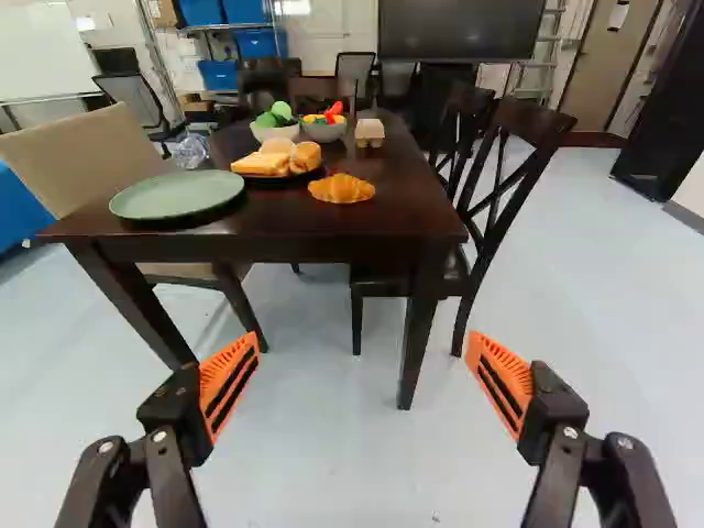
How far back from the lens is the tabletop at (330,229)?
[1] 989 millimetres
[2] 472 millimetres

[2] 472 millimetres

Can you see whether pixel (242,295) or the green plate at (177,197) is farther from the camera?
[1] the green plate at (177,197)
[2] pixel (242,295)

[2] pixel (242,295)

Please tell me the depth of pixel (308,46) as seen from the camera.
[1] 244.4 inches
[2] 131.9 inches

[2] 131.9 inches

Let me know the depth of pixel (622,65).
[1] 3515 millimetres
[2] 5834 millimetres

[1] 3515 millimetres

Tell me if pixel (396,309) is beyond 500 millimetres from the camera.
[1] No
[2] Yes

[2] Yes

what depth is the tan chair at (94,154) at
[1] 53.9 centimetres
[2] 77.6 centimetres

[2] 77.6 centimetres

